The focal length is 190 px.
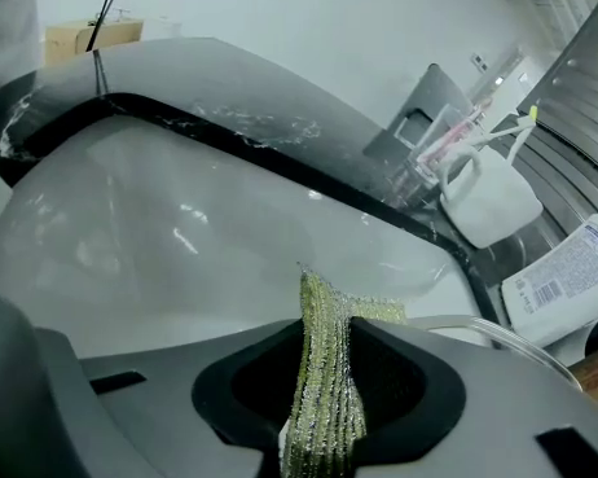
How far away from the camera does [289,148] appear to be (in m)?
0.11

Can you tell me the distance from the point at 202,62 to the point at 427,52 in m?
1.99

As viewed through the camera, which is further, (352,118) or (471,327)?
(352,118)

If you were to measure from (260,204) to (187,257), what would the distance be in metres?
0.06

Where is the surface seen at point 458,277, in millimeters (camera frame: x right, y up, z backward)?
(157, -43, -154)

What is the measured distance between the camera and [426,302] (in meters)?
0.17

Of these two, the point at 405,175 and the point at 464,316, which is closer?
the point at 464,316

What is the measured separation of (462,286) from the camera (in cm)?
14.8

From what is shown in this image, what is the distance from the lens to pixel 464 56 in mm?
903

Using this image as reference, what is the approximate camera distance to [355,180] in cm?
12.6

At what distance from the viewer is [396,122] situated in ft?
4.43

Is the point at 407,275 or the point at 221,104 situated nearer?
the point at 221,104

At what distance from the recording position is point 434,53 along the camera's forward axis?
0.97 m

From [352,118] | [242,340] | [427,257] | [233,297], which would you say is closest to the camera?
[242,340]

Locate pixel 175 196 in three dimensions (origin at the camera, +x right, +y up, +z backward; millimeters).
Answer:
(-75, 24, -110)

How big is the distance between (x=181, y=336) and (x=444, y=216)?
10.15 inches

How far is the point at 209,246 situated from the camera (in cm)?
12.4

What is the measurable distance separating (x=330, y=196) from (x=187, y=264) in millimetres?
102

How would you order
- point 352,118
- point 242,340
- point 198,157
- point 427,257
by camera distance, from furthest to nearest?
point 352,118 > point 427,257 > point 198,157 > point 242,340

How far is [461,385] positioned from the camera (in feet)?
0.12

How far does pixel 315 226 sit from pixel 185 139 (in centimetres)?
9.7

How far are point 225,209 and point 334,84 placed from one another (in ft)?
5.81

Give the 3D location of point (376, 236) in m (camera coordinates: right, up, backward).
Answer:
(0.059, 0.001, -0.142)
